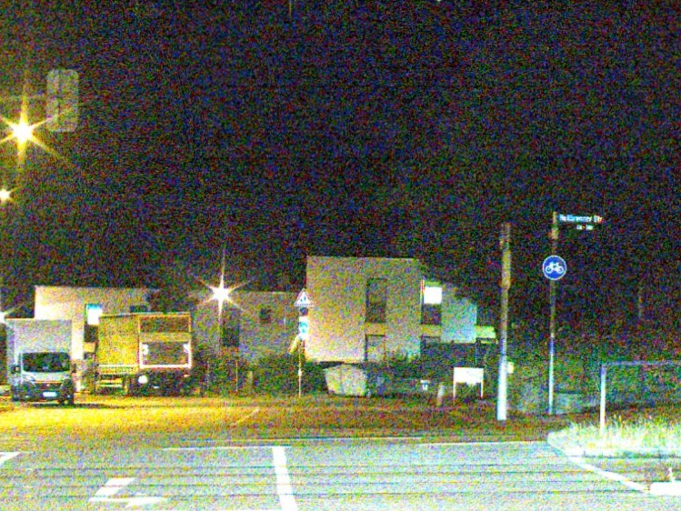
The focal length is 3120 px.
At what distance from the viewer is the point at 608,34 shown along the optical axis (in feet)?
192

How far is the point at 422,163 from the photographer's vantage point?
79804 mm

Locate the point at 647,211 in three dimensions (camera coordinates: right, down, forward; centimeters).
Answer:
(572, -81, 5790)

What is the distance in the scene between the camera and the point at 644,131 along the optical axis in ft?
190

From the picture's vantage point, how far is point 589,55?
58.7 metres

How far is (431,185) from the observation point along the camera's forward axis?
76.0 metres

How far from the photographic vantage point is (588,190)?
58676 millimetres

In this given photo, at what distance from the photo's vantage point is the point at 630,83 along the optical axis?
58.7m

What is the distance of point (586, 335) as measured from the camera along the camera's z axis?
2354 inches

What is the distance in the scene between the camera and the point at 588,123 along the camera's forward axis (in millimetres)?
58383
